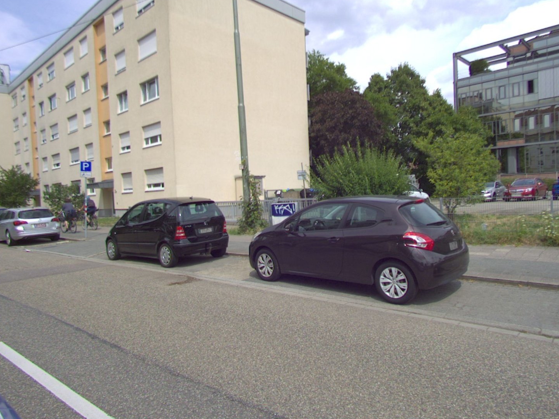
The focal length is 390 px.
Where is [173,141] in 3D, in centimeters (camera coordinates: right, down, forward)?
(-624, -389, 2285)

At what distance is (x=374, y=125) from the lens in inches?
1219

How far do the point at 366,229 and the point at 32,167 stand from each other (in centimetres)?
4754

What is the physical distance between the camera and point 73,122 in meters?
34.3

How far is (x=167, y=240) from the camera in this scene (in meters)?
9.21

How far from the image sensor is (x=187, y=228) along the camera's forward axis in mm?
8803

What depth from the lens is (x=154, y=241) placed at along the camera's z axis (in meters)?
9.18

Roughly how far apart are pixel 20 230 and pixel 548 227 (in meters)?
17.9

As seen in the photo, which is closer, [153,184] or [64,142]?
[153,184]

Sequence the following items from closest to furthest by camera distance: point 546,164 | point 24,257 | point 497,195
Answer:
1. point 497,195
2. point 24,257
3. point 546,164

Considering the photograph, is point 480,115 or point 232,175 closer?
point 232,175

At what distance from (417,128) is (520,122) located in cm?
1206

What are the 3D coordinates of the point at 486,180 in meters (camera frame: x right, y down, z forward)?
(6.55, -0.90, 11.97)

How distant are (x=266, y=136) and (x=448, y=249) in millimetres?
23933

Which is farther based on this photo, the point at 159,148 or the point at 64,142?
the point at 64,142

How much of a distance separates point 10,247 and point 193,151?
436 inches

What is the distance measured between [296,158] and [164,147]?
1080 centimetres

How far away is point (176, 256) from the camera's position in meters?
8.78

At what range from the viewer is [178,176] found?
2308cm

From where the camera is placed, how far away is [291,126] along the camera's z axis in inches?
1185

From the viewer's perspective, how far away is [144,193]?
25726 millimetres

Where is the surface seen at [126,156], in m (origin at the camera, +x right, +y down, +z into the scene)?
(-10.66, -3.62, 27.21)

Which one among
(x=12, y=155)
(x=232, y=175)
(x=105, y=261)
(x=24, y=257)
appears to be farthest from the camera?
(x=12, y=155)
